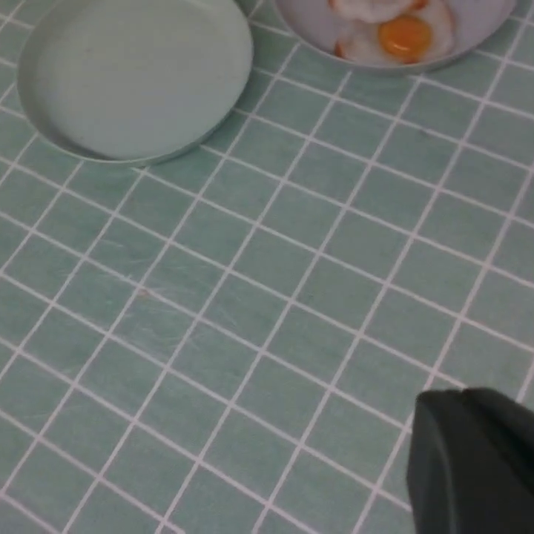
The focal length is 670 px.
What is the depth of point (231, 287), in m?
0.46
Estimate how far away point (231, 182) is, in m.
0.50
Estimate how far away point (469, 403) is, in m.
0.10
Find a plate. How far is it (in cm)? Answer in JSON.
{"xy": [133, 73], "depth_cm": 55.2}
